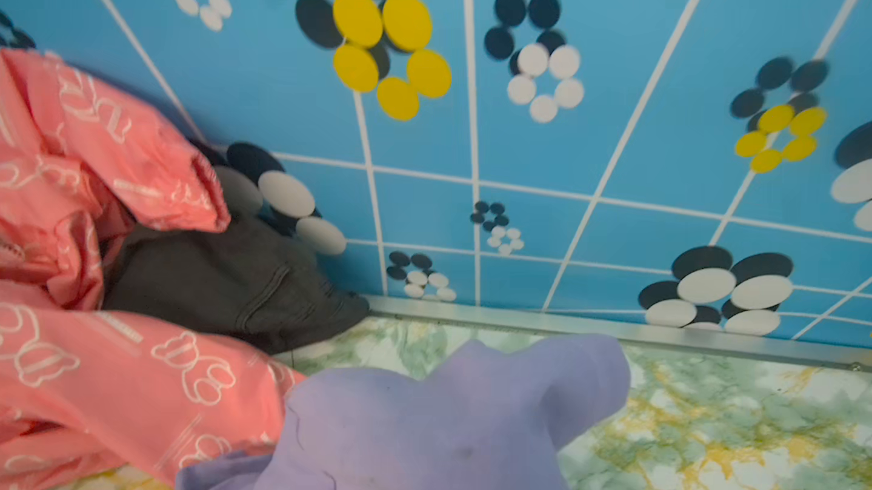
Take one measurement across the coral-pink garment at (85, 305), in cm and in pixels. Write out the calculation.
Real size ~ 32.1 cm
Edge pixels: (85, 74), (85, 475)
Size in the image = 475 - 74 = 401 px
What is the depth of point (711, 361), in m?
0.449
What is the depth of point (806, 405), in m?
0.422
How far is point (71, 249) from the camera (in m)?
0.349
